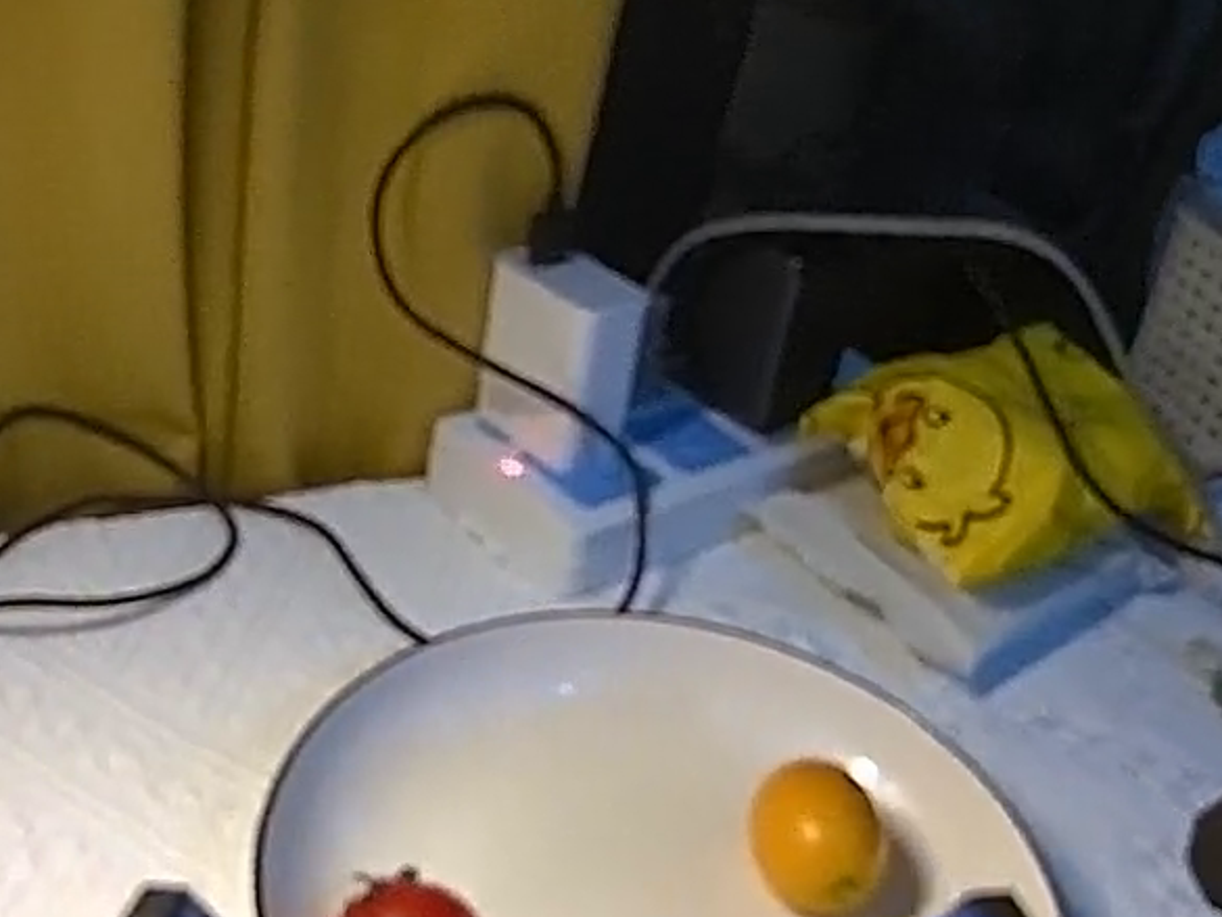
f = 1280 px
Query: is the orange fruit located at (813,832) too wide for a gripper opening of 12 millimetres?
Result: Yep.
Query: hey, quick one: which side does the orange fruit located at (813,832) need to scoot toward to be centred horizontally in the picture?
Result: Left.
